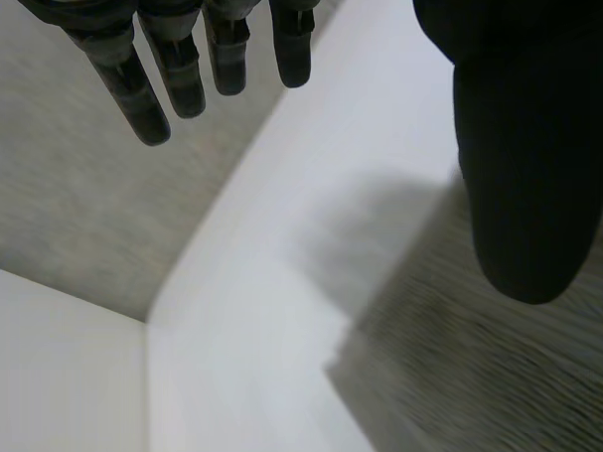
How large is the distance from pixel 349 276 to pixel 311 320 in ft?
0.130

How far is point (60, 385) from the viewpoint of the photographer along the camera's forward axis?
1.238ft

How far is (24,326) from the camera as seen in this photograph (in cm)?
42.8

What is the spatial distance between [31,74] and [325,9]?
0.396m

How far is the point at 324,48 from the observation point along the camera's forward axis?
1.738ft

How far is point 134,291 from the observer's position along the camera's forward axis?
0.583 meters

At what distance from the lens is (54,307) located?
490mm

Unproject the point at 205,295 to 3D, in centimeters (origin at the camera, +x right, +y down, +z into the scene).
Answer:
(-10.7, 7.8, 43.4)

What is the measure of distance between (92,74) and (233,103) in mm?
180

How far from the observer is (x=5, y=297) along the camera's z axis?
0.454m

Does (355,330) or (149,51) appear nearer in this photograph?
(355,330)

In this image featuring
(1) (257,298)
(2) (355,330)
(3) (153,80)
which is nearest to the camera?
(2) (355,330)

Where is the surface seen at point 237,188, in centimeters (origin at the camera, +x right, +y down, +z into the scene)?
(-8.7, -5.1, 53.3)

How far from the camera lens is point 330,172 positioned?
1.107ft

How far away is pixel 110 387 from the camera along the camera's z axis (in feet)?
1.356

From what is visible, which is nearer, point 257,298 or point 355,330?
point 355,330

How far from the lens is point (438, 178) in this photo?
227 mm

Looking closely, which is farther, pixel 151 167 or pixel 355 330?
pixel 151 167

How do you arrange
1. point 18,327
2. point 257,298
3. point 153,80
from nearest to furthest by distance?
point 257,298 → point 18,327 → point 153,80

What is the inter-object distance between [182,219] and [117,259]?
0.108 meters

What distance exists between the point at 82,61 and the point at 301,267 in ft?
1.316

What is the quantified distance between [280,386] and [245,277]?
14.1cm

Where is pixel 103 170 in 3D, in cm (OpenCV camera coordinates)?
(-26.5, -7.5, 52.4)
